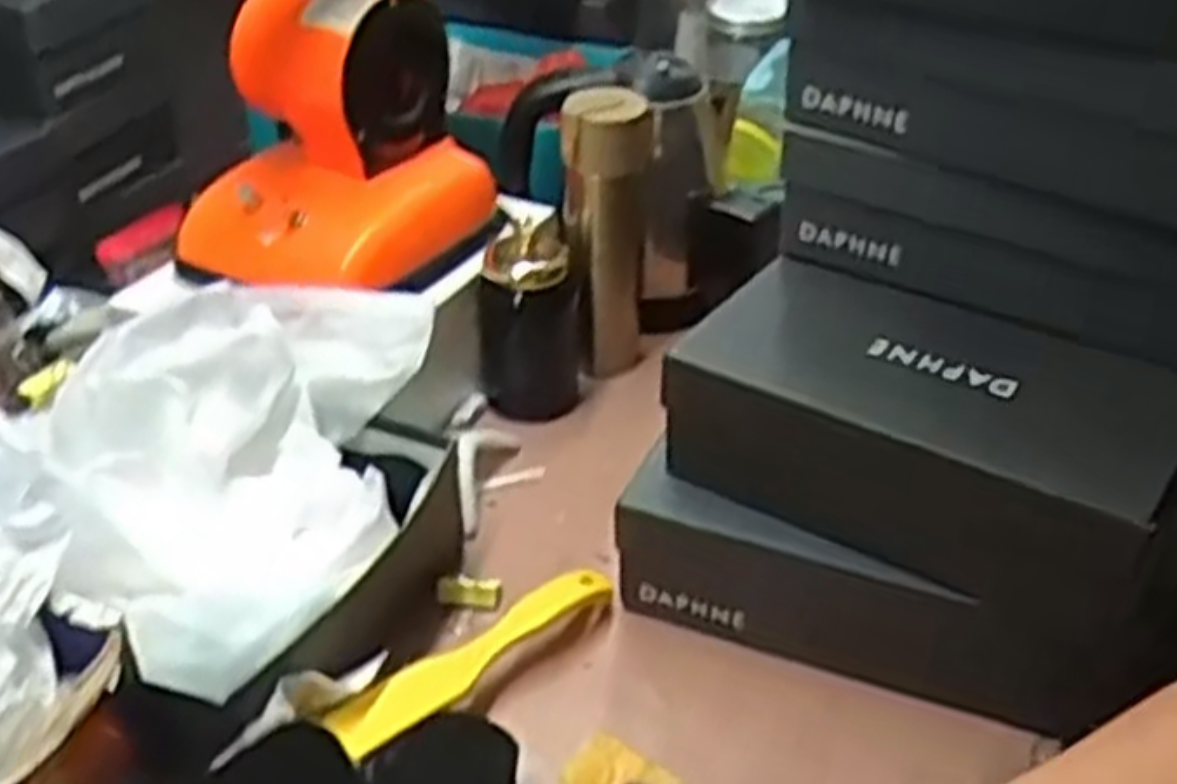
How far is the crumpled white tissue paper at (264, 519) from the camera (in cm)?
78.9
